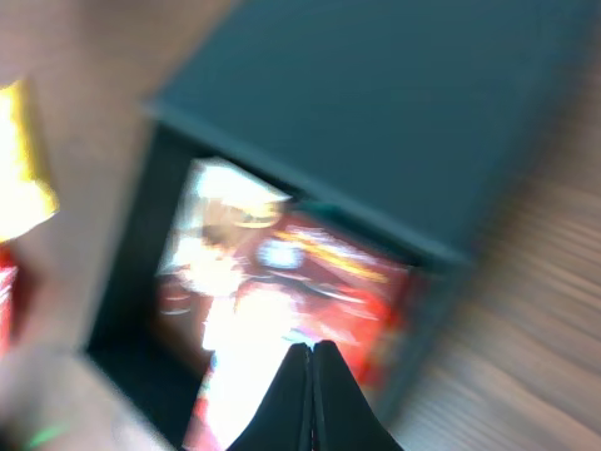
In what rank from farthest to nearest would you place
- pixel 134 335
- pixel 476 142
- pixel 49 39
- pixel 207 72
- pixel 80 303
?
pixel 49 39 → pixel 80 303 → pixel 134 335 → pixel 207 72 → pixel 476 142

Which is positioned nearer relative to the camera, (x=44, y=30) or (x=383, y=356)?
(x=383, y=356)

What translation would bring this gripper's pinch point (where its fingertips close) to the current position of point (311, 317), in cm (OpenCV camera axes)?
(0.4, 0.8, 9.5)

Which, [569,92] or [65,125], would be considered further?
[65,125]

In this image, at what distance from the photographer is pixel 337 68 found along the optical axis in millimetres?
216

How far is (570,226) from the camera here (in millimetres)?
207

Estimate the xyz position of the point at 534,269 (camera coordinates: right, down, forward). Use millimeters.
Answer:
(126, 24, 216)

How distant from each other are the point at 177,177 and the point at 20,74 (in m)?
0.349

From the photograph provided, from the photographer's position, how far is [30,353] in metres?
0.474

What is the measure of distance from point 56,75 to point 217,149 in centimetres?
28.0

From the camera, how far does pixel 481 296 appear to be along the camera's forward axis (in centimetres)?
22.9

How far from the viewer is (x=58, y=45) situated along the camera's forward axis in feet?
1.456

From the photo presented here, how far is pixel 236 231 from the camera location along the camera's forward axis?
281 mm

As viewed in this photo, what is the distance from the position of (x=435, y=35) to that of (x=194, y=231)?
20.3cm

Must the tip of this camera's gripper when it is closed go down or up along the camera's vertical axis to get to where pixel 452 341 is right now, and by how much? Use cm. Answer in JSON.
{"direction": "down", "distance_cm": 3.4}

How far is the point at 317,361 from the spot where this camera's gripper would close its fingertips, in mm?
16

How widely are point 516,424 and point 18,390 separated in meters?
0.539

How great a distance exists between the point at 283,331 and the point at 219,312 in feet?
0.352

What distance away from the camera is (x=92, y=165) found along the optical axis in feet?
1.355

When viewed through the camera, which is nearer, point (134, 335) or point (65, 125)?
point (134, 335)

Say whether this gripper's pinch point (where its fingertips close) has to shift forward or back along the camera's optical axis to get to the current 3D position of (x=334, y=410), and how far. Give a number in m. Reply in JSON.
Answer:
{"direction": "back", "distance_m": 0.032}

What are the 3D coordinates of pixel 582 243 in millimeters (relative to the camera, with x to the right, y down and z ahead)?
(145, 9, 204)

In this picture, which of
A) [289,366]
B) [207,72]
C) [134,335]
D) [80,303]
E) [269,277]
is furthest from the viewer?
[80,303]

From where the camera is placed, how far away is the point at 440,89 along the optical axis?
19.2 cm

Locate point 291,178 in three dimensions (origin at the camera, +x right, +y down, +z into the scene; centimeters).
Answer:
(-0.4, -2.3, 19.8)

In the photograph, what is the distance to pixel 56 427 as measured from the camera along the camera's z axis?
0.448 metres

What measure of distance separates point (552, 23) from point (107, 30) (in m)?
0.389
